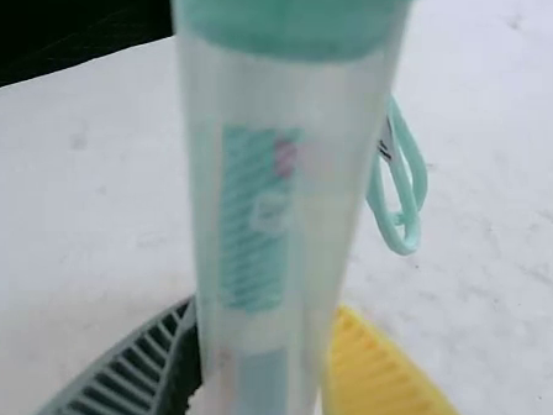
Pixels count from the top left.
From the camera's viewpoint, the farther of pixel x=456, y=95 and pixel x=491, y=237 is pixel x=456, y=95.
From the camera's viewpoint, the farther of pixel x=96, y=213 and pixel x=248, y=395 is pixel x=96, y=213.
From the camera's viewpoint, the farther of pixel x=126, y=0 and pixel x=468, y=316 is pixel x=126, y=0.
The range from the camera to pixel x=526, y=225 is 315 millimetres.
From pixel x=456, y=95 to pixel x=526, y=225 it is 137 millimetres.
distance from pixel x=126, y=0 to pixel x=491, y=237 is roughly 480 millimetres
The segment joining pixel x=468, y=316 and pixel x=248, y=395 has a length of 182 millimetres.
